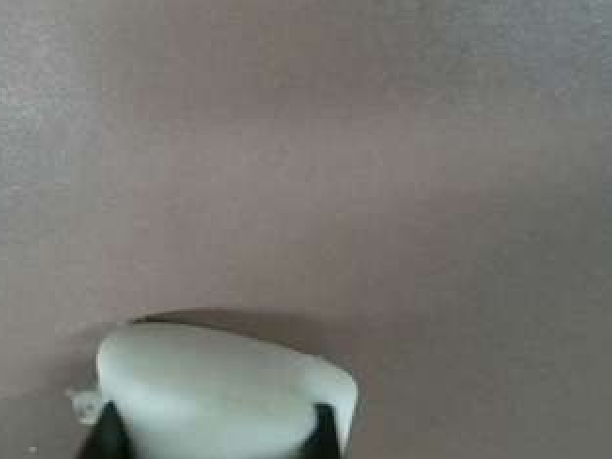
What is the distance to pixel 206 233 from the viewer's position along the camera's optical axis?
6.57 inches

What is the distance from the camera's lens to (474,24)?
16.4cm

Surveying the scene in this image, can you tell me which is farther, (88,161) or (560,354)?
(560,354)

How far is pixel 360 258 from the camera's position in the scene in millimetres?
172

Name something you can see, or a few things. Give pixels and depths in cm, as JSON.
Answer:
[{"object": "bun", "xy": [219, 446], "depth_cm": 14.1}]

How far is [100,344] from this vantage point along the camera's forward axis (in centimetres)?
16.3

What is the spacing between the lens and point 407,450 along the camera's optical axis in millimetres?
182

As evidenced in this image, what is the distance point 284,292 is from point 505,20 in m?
0.077

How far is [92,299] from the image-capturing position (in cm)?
16.7

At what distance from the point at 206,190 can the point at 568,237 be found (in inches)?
3.25

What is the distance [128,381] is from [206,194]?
4.3 cm

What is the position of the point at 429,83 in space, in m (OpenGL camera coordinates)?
(0.027, 0.032, -0.165)

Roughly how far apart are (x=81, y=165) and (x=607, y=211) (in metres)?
0.118

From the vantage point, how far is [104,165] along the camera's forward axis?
16.1 centimetres

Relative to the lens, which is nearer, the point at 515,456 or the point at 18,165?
the point at 18,165

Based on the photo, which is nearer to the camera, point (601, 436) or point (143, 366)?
point (143, 366)

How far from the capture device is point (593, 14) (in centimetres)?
16.6

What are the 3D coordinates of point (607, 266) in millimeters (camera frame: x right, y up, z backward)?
(69, -8, -178)
